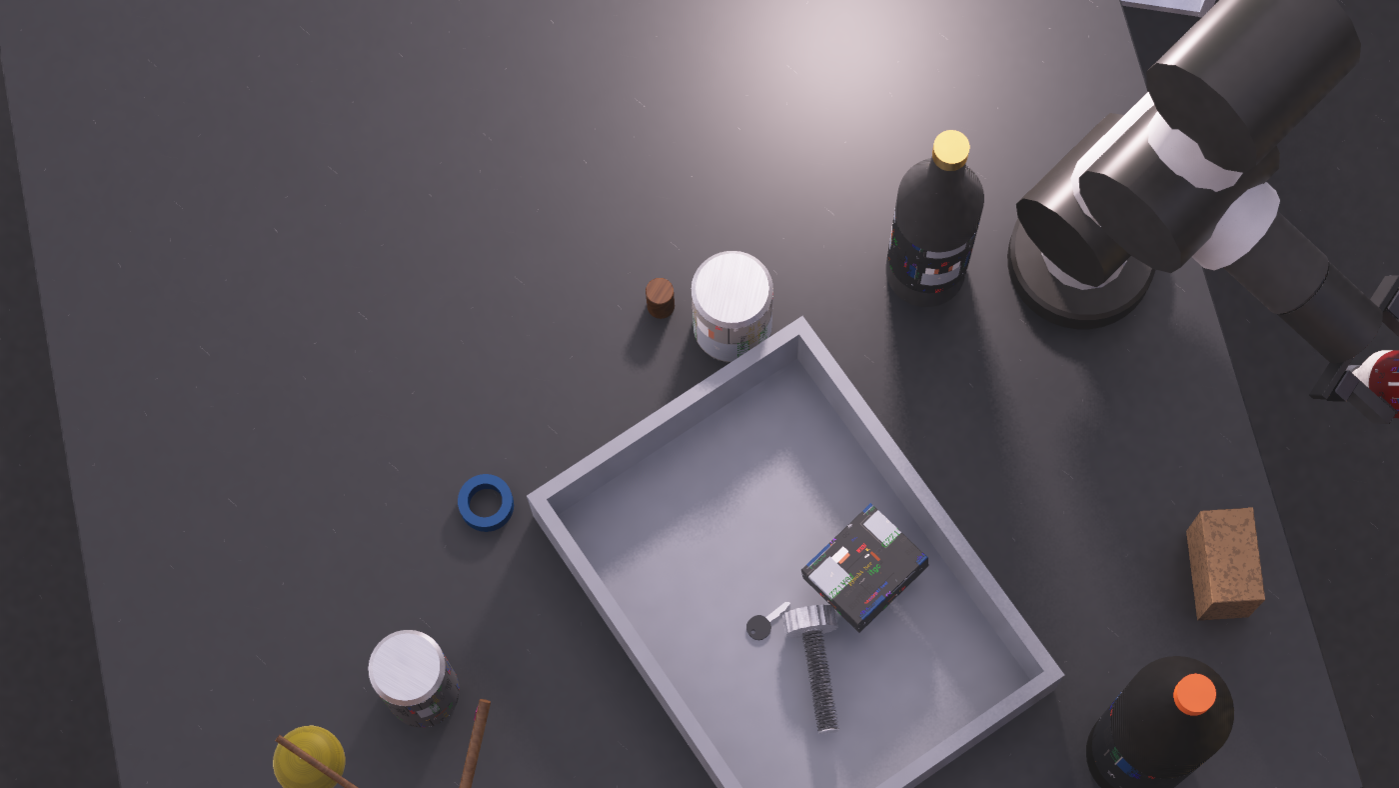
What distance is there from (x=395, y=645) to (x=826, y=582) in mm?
383

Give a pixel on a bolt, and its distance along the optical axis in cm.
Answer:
(818, 672), 221.3 cm

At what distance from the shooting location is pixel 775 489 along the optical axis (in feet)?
7.532

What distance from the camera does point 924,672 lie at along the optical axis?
2.244 meters

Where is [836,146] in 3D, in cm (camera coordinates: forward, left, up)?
(239.7, -13.2, 23.8)

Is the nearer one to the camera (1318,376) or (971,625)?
(971,625)

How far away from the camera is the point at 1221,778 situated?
221.6cm

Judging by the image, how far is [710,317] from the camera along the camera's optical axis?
2.233 metres

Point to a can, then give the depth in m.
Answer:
(731, 304), 2.236 m

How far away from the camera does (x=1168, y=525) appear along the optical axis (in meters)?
2.283

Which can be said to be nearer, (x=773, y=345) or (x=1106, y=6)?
(x=773, y=345)

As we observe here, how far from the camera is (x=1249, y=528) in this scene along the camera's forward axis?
7.226 feet

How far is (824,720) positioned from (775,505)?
0.210 metres

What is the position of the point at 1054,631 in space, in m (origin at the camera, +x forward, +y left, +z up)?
(2.256, -0.322, -0.215)

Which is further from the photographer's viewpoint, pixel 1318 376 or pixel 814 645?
pixel 1318 376

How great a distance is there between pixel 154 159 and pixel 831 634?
79.8 cm

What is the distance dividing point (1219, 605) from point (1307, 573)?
3.436 ft

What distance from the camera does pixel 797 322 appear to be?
2.267 meters

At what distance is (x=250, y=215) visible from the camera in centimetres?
238.6
